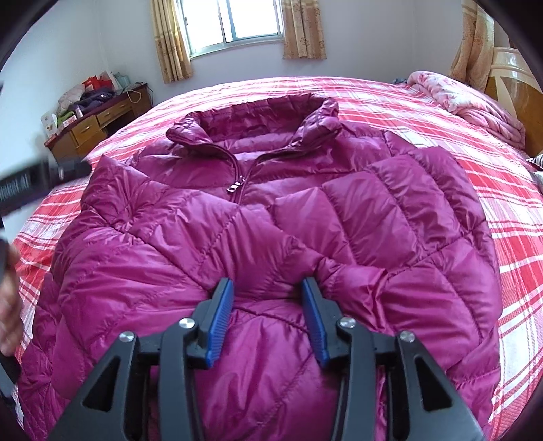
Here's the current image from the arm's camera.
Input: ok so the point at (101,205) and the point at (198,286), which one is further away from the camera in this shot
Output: the point at (101,205)
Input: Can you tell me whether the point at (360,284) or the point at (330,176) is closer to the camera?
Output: the point at (360,284)
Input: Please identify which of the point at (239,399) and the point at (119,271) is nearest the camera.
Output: the point at (239,399)
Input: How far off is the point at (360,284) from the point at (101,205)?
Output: 0.248 meters
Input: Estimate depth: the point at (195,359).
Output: 0.063 meters
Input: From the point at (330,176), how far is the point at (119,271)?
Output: 0.185 meters
